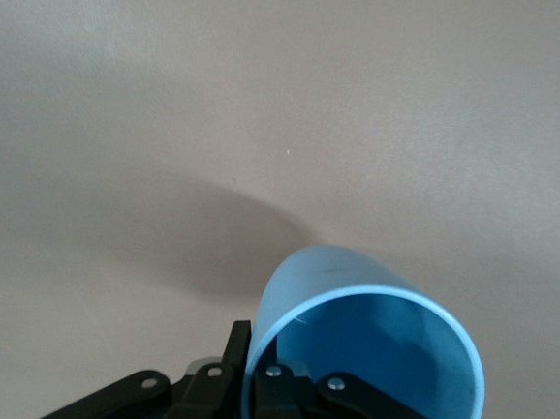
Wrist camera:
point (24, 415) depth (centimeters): 27.0
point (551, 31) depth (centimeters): 21.8
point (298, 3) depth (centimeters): 21.2
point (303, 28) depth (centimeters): 21.5
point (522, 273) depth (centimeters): 25.1
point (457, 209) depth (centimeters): 24.1
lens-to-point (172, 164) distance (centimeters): 23.1
